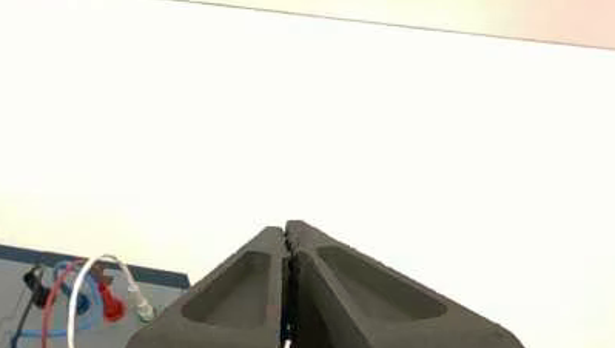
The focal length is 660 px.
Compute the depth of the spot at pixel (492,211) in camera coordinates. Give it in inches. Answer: Around 20.3 inches.
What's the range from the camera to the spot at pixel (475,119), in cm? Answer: 56.7 centimeters, roughly.
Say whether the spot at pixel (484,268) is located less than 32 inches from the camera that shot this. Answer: Yes
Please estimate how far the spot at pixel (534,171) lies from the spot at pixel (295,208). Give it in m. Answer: Straight line: 0.189 meters.
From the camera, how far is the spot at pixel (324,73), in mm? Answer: About 607 millimeters from the camera.
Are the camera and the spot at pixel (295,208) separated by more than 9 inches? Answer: Yes
